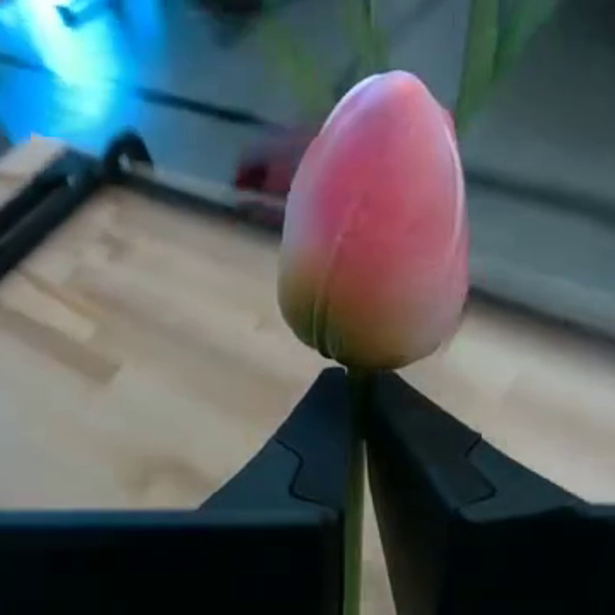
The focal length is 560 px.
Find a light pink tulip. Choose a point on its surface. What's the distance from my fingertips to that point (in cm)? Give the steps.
Where the fingertips would meet: pixel (368, 396), depth ~ 10.9 cm
Light pink tulip: pixel (373, 222), depth ~ 9.1 cm
Forward = object depth - fingertip depth = 9.1 - 10.9 = -1.8 cm
Right of the fingertips ~ -0.1 cm
Down from the fingertips ~ -3.1 cm
Straight-line distance = sqrt(forward**2 + right**2 + down**2) = sqrt((-1.8)**2 + (-0.1)**2 + (-3.1)**2) = 3.6 cm
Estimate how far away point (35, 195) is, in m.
0.64
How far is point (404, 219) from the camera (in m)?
0.09
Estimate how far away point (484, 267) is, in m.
0.48
